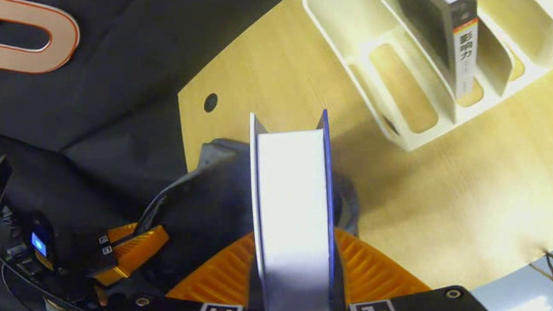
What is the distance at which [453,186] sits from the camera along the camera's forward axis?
1.021 ft

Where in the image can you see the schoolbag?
(218, 193)

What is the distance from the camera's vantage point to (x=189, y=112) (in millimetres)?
717

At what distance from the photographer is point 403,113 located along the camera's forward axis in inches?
14.31

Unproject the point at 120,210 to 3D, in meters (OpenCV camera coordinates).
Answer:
(-0.553, 0.238, 0.843)

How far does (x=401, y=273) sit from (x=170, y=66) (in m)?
0.711

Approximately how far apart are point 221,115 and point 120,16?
13.84 inches

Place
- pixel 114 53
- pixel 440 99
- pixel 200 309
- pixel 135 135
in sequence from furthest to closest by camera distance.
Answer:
pixel 135 135 → pixel 114 53 → pixel 440 99 → pixel 200 309

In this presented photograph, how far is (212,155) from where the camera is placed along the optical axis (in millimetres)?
544

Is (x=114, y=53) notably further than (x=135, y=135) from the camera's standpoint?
No

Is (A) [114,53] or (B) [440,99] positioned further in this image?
(A) [114,53]

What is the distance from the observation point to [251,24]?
24.53 inches

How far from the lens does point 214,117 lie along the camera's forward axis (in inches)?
25.32

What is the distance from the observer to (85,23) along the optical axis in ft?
1.275

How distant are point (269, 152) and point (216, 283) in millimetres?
68

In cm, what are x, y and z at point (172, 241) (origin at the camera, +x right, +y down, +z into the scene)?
(-12.3, 11.8, 29.4)

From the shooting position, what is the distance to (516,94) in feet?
0.844

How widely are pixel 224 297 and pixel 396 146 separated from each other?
0.354 m
